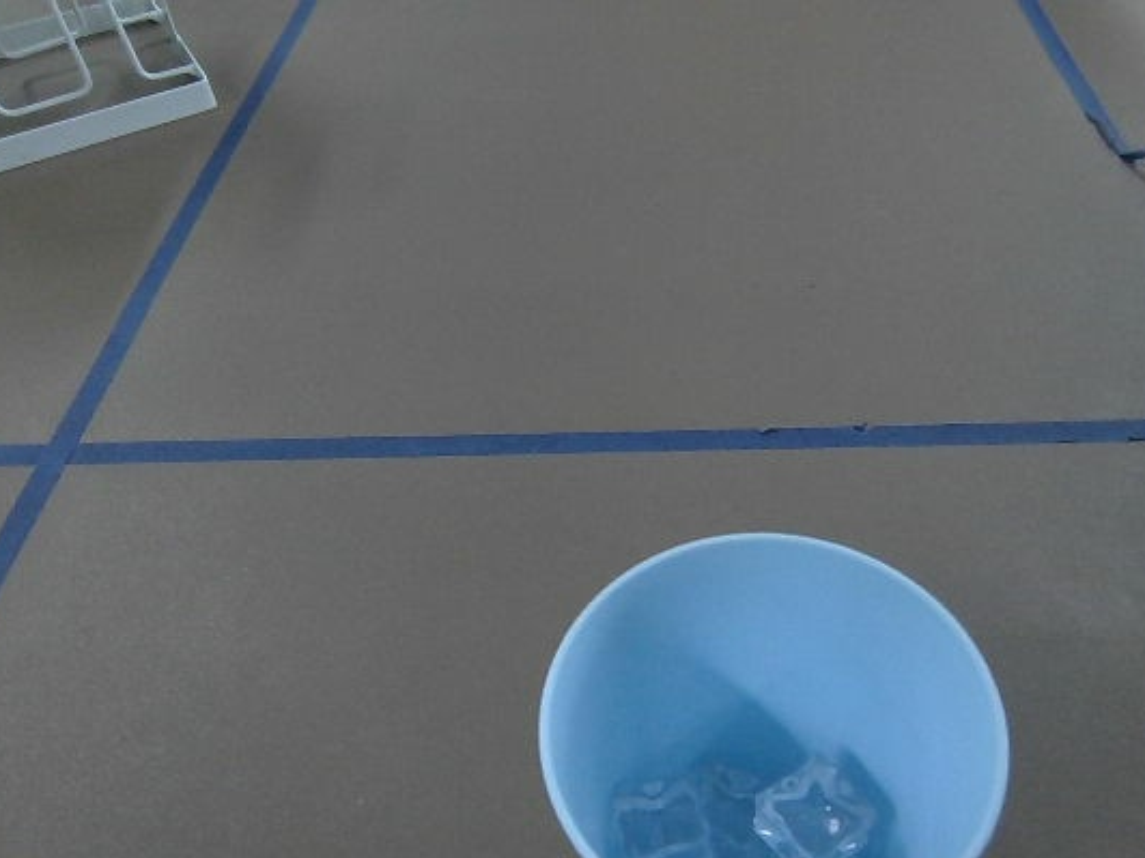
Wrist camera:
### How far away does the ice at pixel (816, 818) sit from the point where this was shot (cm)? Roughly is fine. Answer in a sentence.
Looking through the camera, the ice at pixel (816, 818) is about 21 cm away.

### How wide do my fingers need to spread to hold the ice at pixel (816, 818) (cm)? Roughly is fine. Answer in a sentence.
The real width of the ice at pixel (816, 818) is roughly 2 cm.

